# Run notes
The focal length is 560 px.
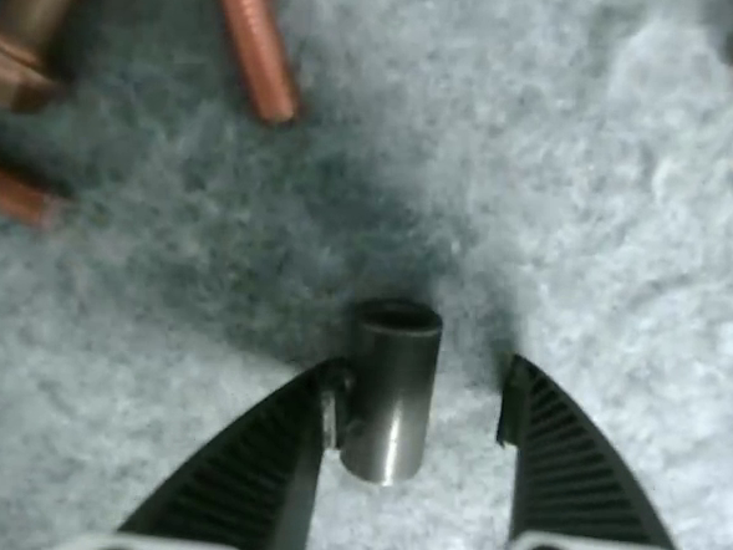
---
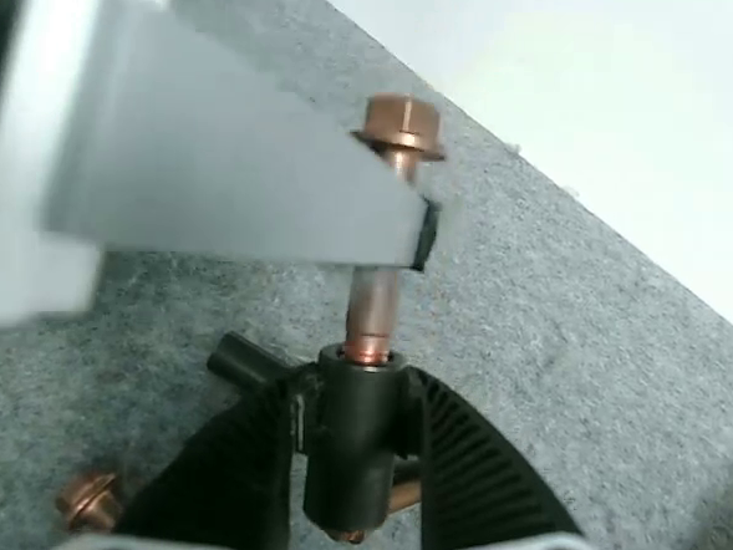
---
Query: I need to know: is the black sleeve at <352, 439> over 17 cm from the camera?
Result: no
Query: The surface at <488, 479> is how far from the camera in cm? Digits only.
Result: 9.1
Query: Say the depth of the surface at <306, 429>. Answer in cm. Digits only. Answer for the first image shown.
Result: 10.2
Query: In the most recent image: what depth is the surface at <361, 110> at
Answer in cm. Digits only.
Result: 43.5
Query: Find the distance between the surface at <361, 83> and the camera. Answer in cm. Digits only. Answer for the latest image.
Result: 46.6
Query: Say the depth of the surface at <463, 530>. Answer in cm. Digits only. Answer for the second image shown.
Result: 8.2
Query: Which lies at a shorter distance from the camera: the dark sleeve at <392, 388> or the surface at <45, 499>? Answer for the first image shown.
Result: dark sleeve at <392, 388>
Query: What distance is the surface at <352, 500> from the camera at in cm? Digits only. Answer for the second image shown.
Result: 11.9
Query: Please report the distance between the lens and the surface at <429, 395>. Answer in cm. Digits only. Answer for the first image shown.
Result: 11.1
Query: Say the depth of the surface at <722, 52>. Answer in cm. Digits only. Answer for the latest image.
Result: 36.6
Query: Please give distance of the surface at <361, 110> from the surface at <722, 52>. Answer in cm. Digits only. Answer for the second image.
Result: 25.2
